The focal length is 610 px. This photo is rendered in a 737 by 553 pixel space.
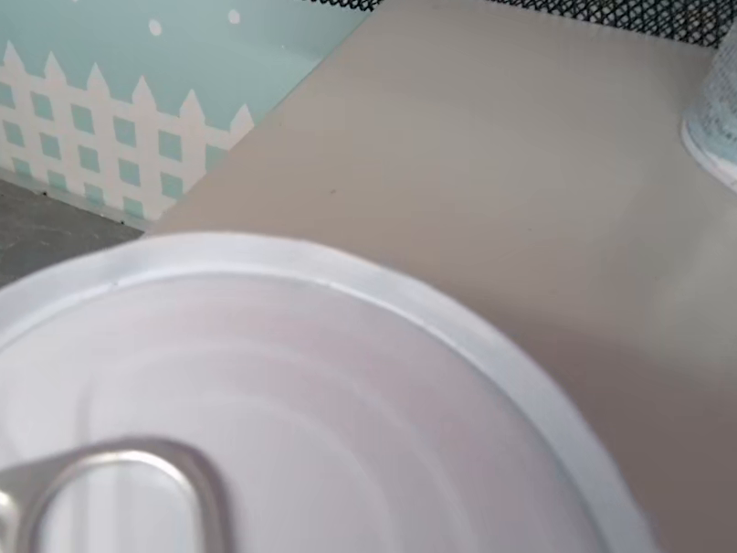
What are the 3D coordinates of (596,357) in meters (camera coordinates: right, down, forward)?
(0.051, 0.019, 0.160)

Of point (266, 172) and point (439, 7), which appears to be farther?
point (439, 7)

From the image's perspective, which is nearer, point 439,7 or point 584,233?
point 584,233

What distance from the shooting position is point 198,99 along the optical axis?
620mm

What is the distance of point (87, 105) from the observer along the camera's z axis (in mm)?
666

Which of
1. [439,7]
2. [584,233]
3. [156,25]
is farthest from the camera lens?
[156,25]

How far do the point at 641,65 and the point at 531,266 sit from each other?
0.128 metres

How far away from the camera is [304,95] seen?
229 millimetres

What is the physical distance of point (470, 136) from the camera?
8.77 inches

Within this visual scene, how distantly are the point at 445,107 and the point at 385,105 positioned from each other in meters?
0.021

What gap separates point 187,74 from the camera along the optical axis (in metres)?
0.607

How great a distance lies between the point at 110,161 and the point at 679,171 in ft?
2.087

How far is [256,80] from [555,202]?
44.9 cm

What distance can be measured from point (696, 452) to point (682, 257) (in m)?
0.062

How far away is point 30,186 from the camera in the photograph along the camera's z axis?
74.7 centimetres

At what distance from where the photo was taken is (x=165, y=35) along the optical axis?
1.938 ft

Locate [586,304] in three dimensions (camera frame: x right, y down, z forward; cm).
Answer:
(5.2, 0.8, 17.3)

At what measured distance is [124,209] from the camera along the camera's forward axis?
2.431 ft

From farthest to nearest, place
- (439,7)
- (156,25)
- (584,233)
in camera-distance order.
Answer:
(156,25) → (439,7) → (584,233)

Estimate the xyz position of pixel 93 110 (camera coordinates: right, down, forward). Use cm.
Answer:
(-31.5, -18.0, 66.7)

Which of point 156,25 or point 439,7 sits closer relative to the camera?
point 439,7

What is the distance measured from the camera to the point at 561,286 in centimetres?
17.6

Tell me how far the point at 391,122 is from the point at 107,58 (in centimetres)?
51.9
